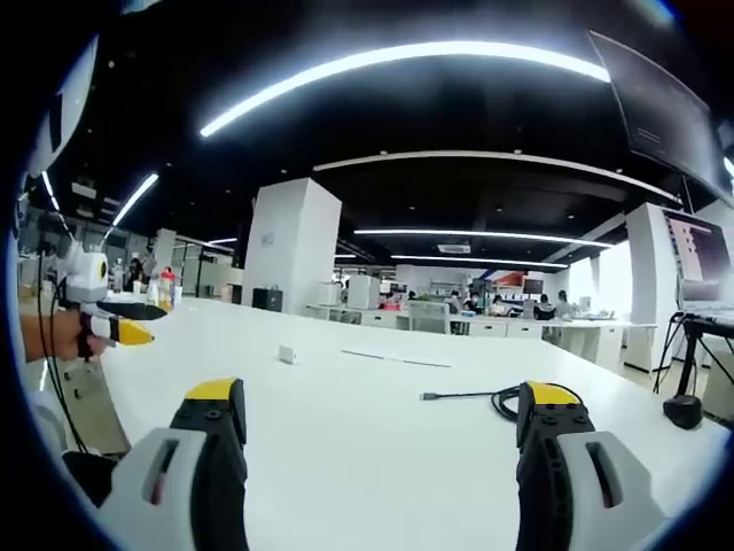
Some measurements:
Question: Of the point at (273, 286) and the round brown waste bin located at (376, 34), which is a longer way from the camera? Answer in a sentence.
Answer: The camera can't see the round brown waste bin from here.

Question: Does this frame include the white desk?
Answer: Yes

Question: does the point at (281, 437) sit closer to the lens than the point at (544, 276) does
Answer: Yes

